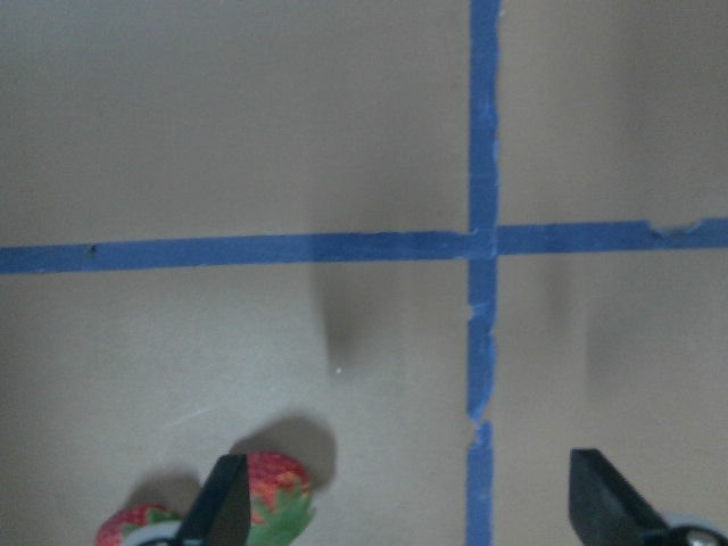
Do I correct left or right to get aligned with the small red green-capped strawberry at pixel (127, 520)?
left
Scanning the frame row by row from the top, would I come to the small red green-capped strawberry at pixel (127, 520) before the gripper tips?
no
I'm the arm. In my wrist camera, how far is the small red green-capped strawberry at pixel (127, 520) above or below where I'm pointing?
down 29 millimetres
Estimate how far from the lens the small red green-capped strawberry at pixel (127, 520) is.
~182 millimetres
